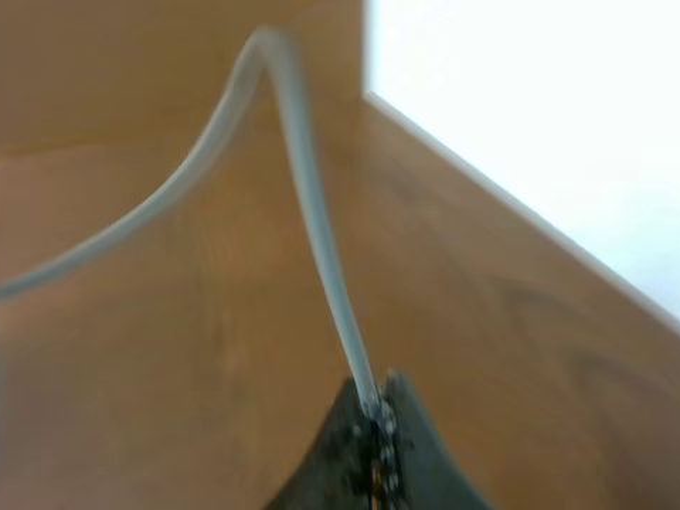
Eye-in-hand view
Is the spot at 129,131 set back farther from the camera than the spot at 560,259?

yes

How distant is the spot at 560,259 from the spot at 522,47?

around 21.7 cm

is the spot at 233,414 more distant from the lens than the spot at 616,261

no

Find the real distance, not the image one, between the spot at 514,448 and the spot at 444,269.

around 18.3 cm

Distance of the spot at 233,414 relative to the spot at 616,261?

around 35.6 cm

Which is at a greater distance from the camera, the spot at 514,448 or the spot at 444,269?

the spot at 444,269

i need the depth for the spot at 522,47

around 44.9 cm

